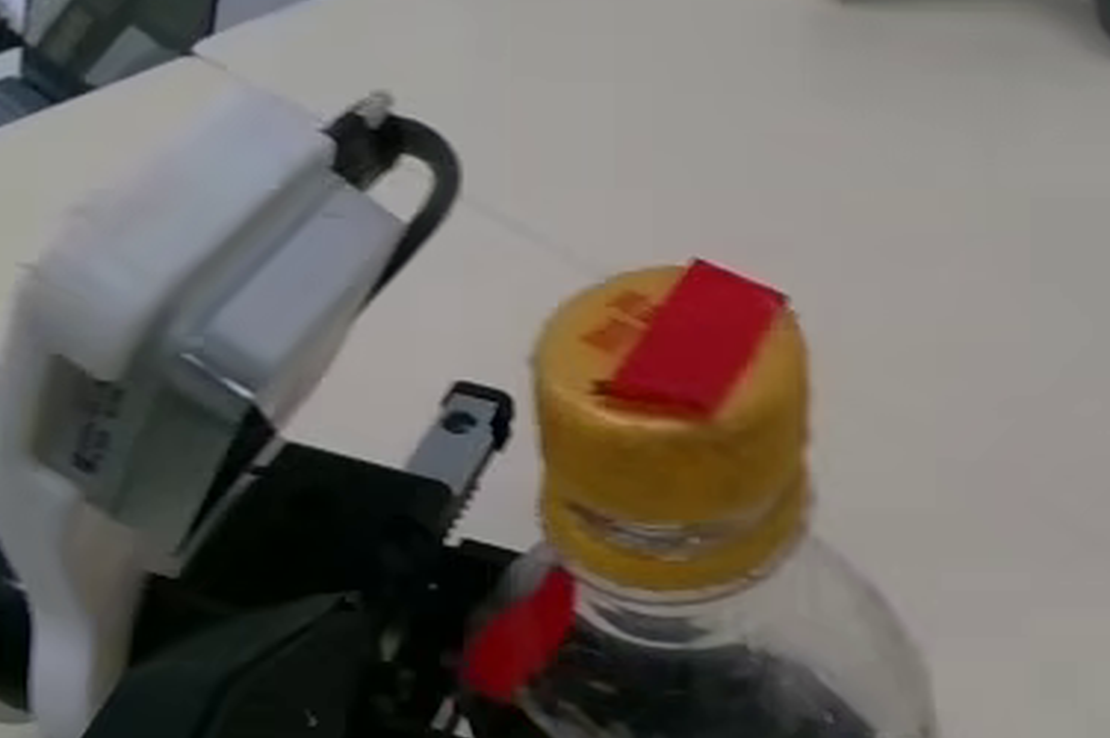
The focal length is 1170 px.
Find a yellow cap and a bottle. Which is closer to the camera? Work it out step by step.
Yellow cap: pixel (636, 467), depth: about 11.7 cm
Bottle: pixel (733, 683), depth: about 14.4 cm
Compare the depths: 11.7 < 14.4
Closer to the camera: yellow cap
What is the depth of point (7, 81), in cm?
96.1
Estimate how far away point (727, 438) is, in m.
0.12
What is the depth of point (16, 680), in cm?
19.5
